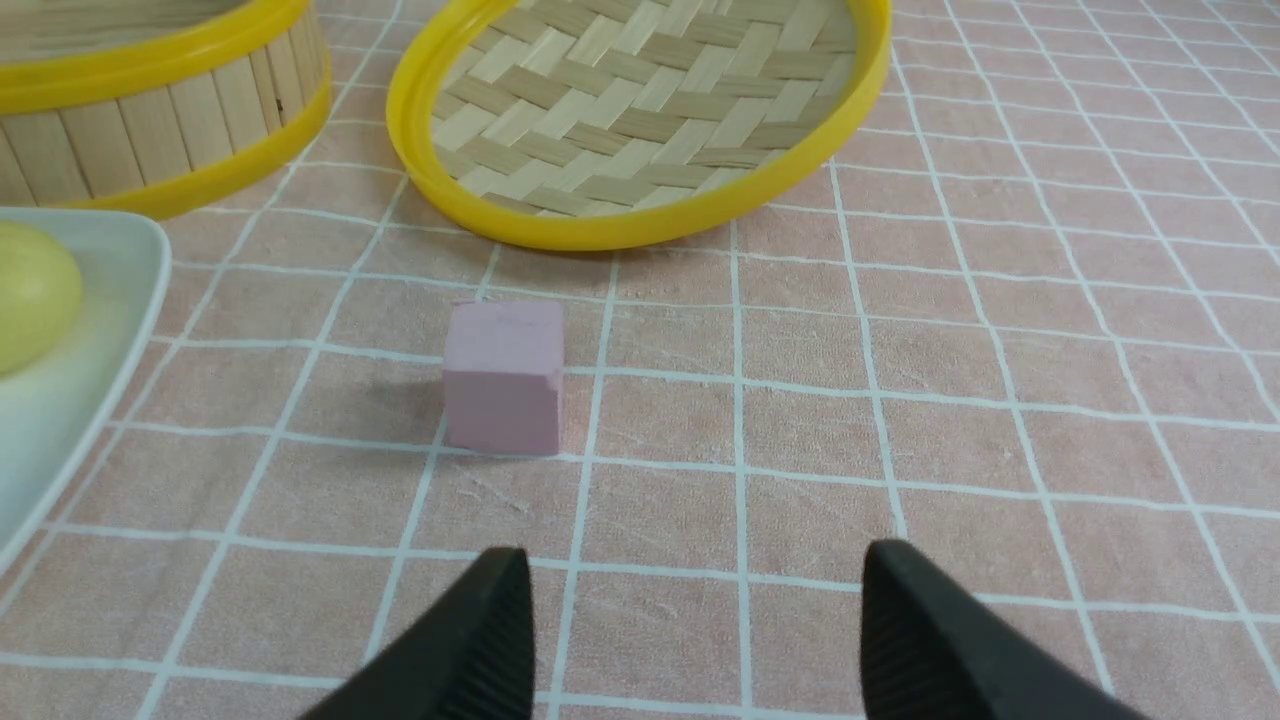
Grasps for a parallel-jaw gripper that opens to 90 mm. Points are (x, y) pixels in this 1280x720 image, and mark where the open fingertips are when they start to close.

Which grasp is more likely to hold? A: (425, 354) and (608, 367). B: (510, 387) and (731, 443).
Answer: A

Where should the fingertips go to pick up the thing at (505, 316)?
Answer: [[421, 394], [596, 397]]

